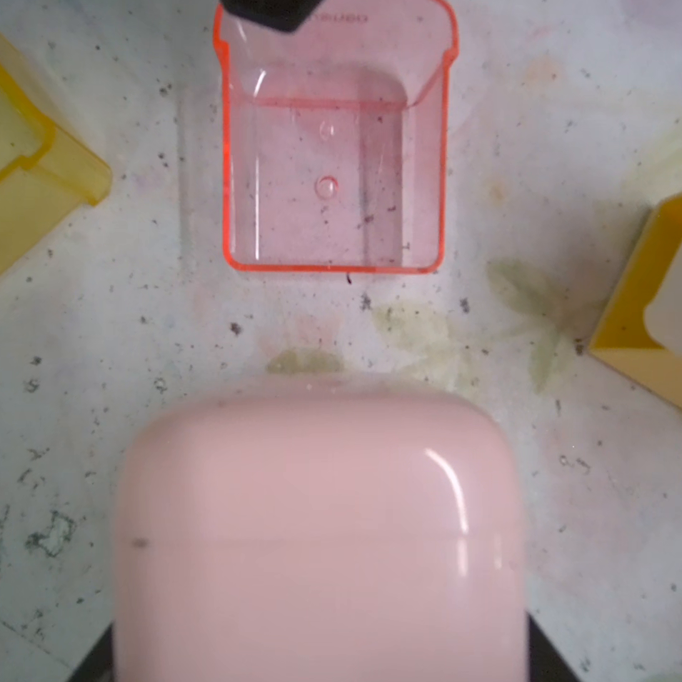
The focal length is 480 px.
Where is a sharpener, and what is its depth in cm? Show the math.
Pixel: (319, 555)
Opposite edges: (115, 567), (523, 567)
Size in the image = 523 - 115 = 408 px
Real size: about 4.9 cm
Distance = focal length * real size / size in the image = 480 * 4.9 / 408 = 5.8 cm
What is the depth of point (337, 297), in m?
0.138
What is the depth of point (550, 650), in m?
0.068
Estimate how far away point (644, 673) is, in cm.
13.6
